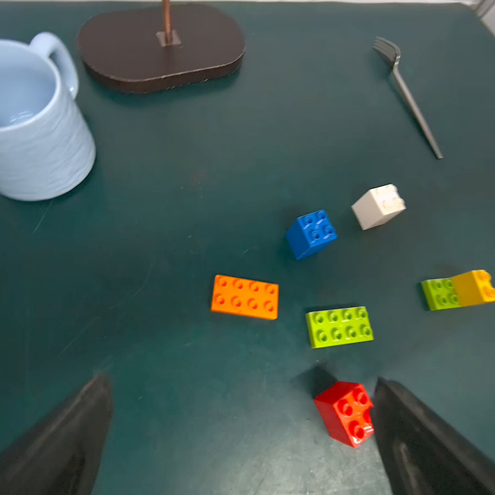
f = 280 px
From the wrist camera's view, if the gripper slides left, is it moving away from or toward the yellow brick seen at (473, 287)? away from
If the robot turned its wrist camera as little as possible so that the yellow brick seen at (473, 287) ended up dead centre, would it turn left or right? right
